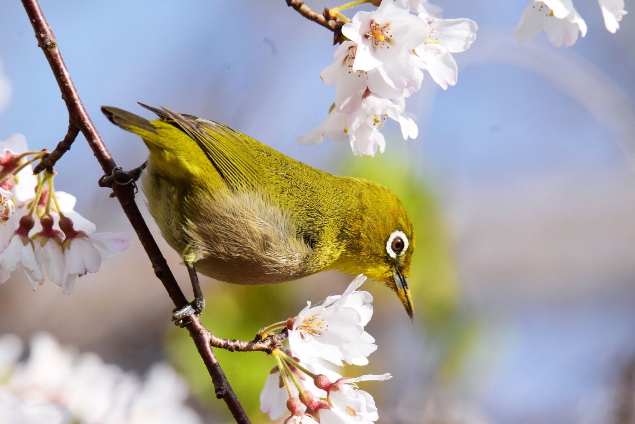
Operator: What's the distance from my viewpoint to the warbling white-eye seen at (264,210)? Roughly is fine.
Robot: 24 centimeters.
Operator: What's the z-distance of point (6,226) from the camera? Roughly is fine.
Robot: 21 centimeters.
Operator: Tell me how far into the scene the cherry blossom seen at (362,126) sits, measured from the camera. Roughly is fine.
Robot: 23 centimeters.
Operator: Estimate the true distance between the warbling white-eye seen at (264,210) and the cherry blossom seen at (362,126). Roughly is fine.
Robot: 4 centimeters.
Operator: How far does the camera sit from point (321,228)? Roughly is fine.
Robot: 26 centimeters.
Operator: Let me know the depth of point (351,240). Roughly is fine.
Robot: 27 centimeters.
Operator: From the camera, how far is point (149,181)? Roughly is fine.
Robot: 24 centimeters.
